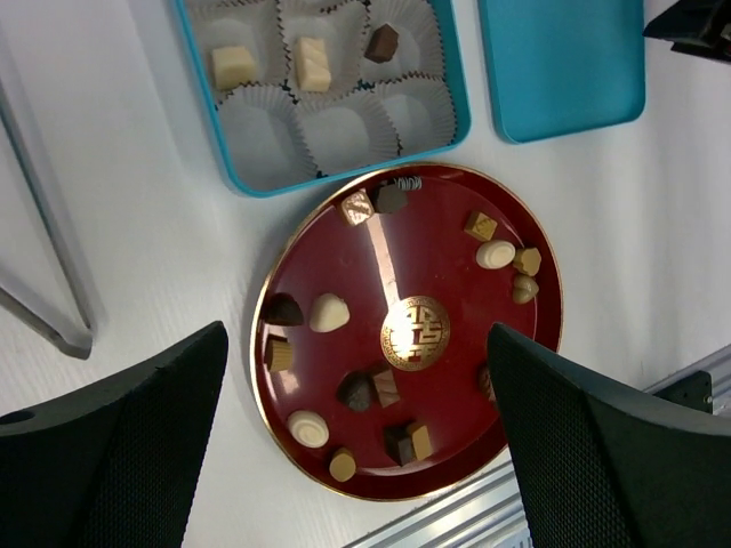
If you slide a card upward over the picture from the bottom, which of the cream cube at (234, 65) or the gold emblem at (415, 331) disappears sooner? the gold emblem
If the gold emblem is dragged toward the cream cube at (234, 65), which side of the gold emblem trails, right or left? right
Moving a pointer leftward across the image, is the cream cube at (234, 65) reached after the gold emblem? yes
